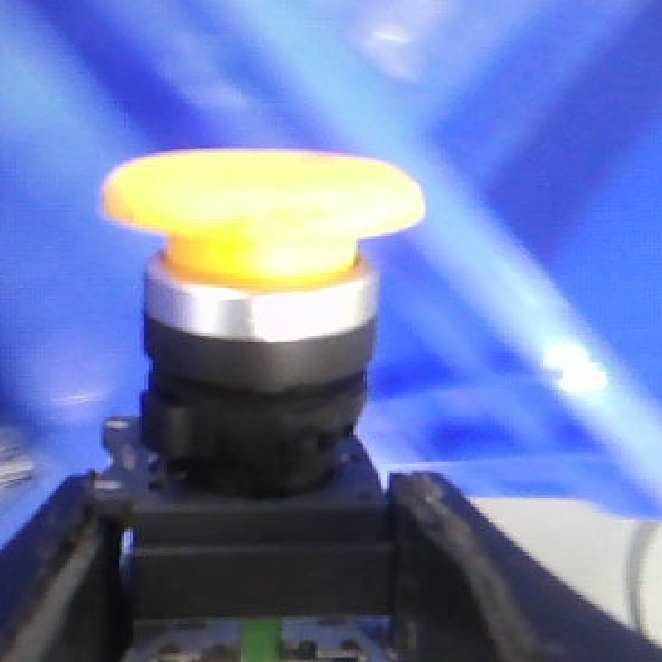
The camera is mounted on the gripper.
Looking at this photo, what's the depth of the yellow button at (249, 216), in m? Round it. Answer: 0.09
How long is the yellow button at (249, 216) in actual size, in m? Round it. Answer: 0.03
